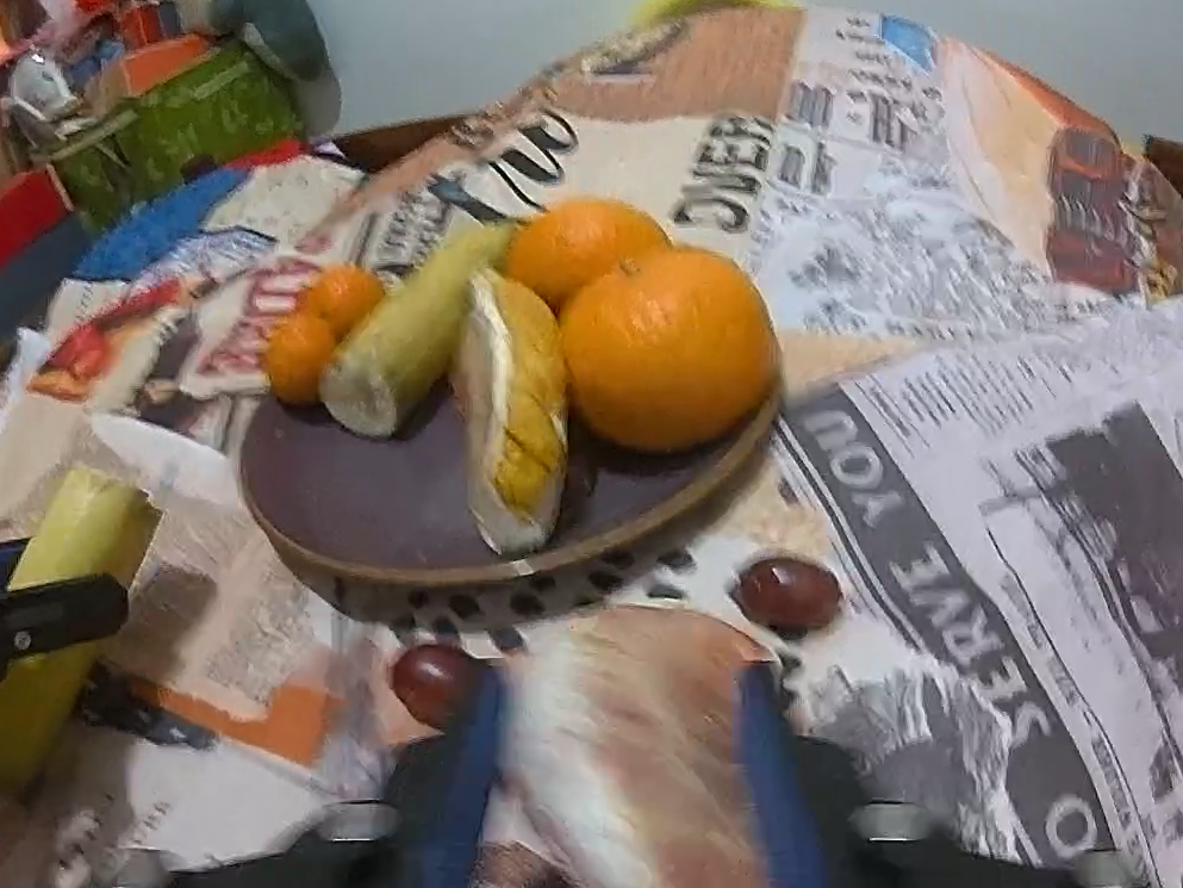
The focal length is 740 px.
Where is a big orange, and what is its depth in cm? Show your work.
Position in the image: (672, 358)
Opposite edges: (643, 256), (694, 446)
Apparent size = sqrt((694 - 643)**2 + (446 - 256)**2) = 197 px
True size ~ 5.9 cm
Distance from the camera = focal length * true size / apparent size = 740 * 5.9 / 197 = 22.2 cm
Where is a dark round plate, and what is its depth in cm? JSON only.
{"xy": [354, 508], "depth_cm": 23.3}
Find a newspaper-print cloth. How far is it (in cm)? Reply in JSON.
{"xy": [1063, 460], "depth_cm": 21.3}
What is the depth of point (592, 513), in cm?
21.2
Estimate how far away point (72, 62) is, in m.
1.170
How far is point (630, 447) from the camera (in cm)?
23.4
